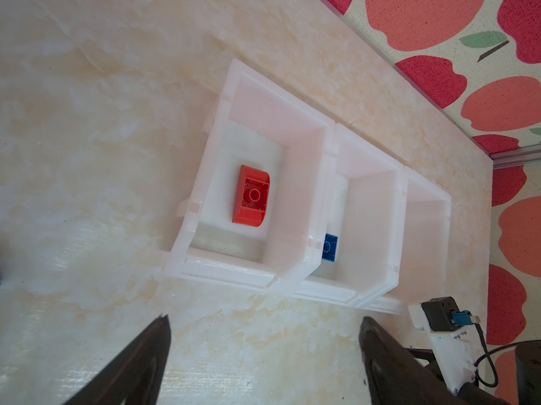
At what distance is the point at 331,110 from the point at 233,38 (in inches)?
6.59

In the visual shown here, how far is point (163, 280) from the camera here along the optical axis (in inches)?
8.82

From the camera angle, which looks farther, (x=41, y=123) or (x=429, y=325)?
(x=429, y=325)

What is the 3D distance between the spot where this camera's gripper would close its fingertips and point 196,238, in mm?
164

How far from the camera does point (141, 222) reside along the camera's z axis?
218 mm

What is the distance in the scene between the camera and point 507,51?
1.348ft

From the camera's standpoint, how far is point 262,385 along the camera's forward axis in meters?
0.27

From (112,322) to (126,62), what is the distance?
232 mm

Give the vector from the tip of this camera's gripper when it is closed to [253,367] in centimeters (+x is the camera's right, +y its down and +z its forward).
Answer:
(-1.7, 12.9, 17.0)

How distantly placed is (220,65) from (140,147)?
0.431 ft

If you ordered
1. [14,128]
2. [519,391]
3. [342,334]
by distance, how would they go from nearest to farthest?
[14,128] → [519,391] → [342,334]

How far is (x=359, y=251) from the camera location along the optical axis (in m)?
0.31

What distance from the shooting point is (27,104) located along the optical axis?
0.596 feet

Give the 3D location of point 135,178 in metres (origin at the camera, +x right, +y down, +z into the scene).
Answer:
(-0.132, -0.022, 0.217)

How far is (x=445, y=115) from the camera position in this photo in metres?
0.56

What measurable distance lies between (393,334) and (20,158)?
0.52 m

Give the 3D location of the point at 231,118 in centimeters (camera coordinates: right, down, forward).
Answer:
(-4.6, -9.3, 26.6)

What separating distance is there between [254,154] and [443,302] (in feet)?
0.94

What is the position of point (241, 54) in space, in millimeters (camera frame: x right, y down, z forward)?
(-37, -174, 281)

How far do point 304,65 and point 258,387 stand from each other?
398 millimetres

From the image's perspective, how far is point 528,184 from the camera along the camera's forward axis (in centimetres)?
61.5

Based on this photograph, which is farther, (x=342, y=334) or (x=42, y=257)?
(x=342, y=334)

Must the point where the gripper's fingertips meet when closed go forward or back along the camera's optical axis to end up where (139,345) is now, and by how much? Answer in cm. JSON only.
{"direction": "back", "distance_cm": 2.0}

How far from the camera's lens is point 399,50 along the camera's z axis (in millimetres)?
447

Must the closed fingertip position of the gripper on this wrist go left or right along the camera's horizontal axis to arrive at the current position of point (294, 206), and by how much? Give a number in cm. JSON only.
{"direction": "right", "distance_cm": 2.9}

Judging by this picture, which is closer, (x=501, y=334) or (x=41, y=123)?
(x=41, y=123)

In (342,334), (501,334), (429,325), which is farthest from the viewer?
(501,334)
